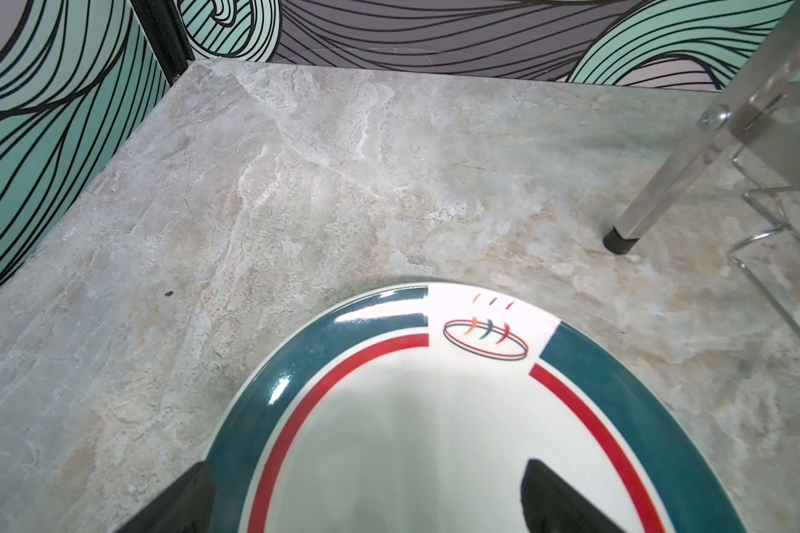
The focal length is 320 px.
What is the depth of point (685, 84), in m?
0.35
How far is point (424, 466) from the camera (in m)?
0.14
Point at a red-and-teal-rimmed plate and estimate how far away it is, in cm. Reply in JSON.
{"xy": [385, 427], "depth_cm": 14.6}
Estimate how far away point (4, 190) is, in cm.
23.5
